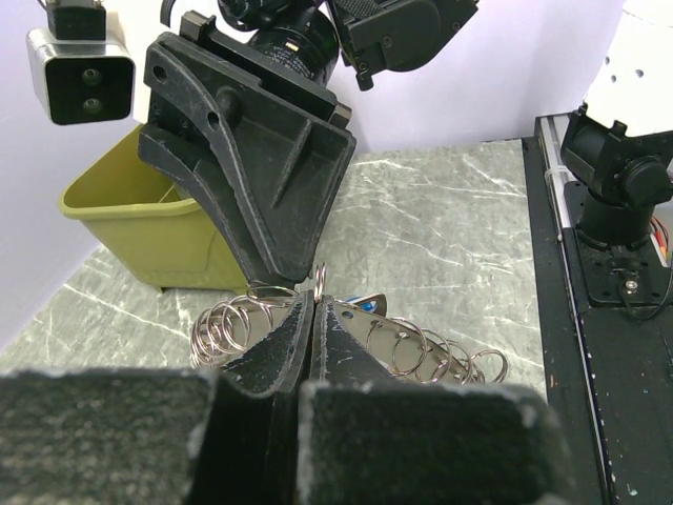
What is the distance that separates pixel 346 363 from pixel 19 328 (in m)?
0.721

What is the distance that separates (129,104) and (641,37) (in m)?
0.364

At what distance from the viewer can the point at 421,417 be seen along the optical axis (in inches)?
1.23

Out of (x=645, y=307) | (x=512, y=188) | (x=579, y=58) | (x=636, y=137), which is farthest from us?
(x=579, y=58)

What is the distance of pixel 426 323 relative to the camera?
0.441 meters

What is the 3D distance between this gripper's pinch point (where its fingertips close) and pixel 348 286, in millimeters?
361

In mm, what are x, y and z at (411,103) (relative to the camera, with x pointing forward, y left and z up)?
(701, -131, 259)

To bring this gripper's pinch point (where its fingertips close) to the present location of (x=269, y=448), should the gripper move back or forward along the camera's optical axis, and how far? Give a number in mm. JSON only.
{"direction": "back", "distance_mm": 98}

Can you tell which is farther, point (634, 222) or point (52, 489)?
point (634, 222)

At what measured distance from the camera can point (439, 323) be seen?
0.436 m

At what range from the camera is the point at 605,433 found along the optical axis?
0.321 m

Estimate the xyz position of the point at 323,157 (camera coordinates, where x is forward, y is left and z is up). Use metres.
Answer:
(0.200, 0.006, 0.048)

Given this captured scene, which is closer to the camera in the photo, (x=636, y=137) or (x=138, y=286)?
(x=636, y=137)

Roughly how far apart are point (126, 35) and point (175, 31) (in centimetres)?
2.6

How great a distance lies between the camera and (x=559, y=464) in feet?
0.097

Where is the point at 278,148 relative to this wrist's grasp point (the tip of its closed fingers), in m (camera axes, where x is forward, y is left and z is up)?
(0.042, 0.021, 0.067)

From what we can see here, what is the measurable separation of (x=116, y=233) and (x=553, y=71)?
25.81 inches

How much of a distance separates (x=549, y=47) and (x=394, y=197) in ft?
1.030

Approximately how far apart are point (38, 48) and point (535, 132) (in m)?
0.682

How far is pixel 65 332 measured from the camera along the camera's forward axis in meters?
0.583

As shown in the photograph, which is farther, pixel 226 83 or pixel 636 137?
pixel 636 137

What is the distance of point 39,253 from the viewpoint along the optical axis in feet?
2.106

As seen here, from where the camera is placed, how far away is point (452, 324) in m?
0.432

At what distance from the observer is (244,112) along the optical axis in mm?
191

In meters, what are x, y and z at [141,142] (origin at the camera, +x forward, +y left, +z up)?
(0.213, 0.101, 0.059)

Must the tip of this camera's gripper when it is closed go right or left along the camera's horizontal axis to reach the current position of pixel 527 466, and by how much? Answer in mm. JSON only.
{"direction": "right", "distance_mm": 20}

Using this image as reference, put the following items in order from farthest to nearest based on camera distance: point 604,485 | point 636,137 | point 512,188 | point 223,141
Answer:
point 512,188 > point 636,137 > point 604,485 > point 223,141
